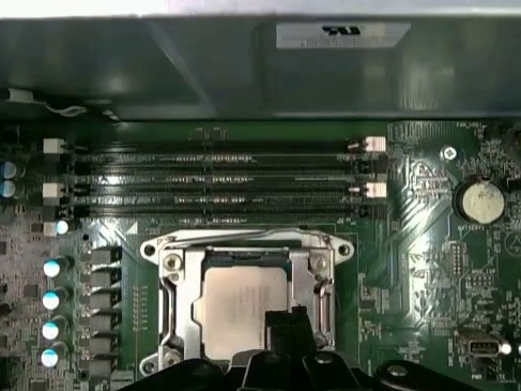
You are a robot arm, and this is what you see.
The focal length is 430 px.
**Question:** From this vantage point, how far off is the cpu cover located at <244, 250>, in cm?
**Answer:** 19.9 cm.

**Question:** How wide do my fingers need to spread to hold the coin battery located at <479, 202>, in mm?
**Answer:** 24 mm.

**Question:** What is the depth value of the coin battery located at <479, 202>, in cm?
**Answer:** 20.1 cm.

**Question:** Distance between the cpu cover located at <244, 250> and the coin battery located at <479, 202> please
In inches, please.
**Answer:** 4.5 in.

